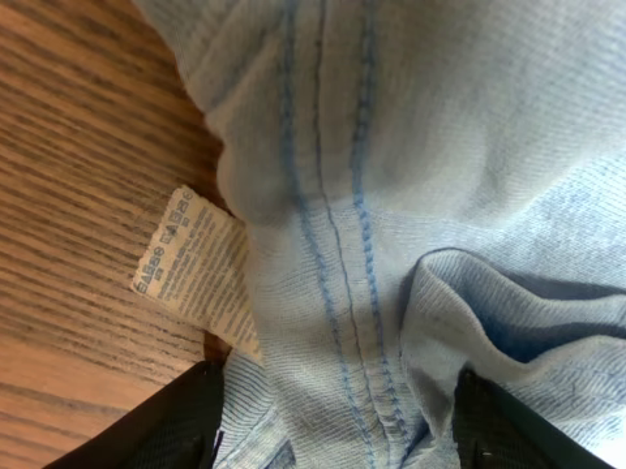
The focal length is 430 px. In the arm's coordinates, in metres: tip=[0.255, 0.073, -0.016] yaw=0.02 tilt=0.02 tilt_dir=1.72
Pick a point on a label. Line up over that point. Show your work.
Label: pixel (189, 274)
Going straight down, the gripper lands at: (338, 385)
Offset right in the image: about -0.030 m
Offset up in the image: about 0.028 m
Image right, in the arm's axes = (cos(yaw), sin(yaw)) = (cos(0.02), sin(0.02)) = (1.000, 0.020)
Image up, in the arm's axes = (-sin(yaw), cos(yaw)) = (-0.020, 1.000)
Move = offset right * image right + offset up * image up = -0.030 * (1.000, 0.020) + 0.028 * (-0.020, 1.000) = (-0.031, 0.027) m
Target = tip + move = (0.255, 0.073) + (-0.031, 0.027) = (0.224, 0.100) m
Distance to move = sqrt((-0.031)^2 + 0.027^2) = 0.041 m
Lined up before the move (within 0.02 m)? 0.041 >= 0.02, so no
